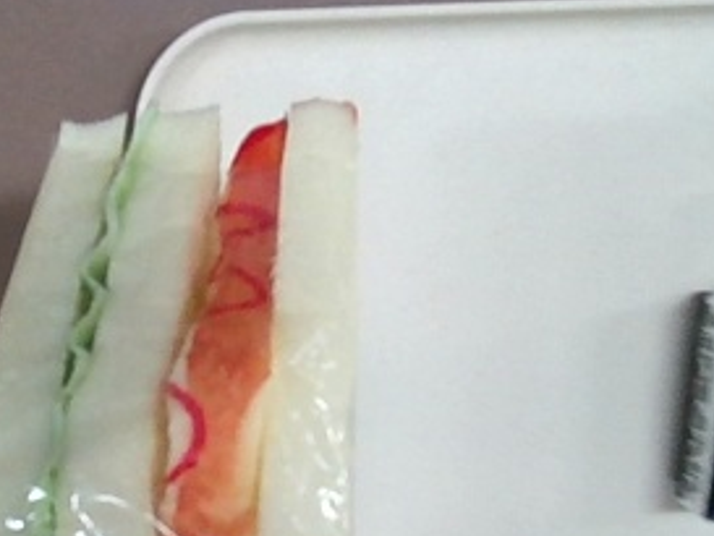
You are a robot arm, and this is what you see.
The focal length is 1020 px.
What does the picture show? A plastic-wrapped sandwich with green and reddish fillings lies on a white tray, with part of a dark object at the right edge.
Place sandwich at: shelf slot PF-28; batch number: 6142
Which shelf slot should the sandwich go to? The sandwich should go to shelf slot PF-28.
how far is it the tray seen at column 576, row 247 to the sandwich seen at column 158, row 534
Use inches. Estimated: 9.8 in.
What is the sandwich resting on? The sandwich is resting on a white tray.
